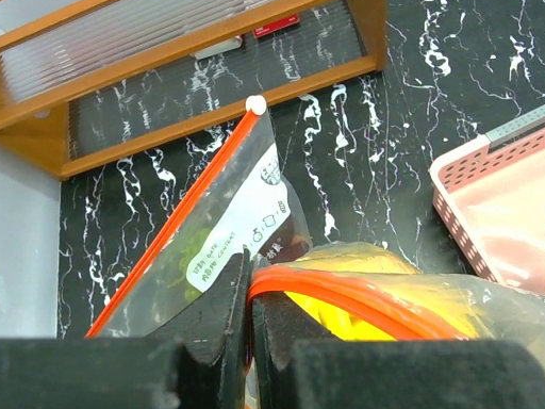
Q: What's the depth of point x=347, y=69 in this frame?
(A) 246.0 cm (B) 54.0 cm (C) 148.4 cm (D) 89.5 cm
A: (B) 54.0 cm
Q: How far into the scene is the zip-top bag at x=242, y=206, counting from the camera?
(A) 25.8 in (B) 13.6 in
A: (B) 13.6 in
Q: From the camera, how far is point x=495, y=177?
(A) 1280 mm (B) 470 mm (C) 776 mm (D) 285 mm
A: (B) 470 mm
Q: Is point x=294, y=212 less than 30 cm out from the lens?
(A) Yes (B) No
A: (B) No
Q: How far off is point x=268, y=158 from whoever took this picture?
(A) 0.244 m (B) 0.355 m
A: (B) 0.355 m
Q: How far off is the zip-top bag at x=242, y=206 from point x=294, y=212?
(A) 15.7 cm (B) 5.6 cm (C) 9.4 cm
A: (B) 5.6 cm
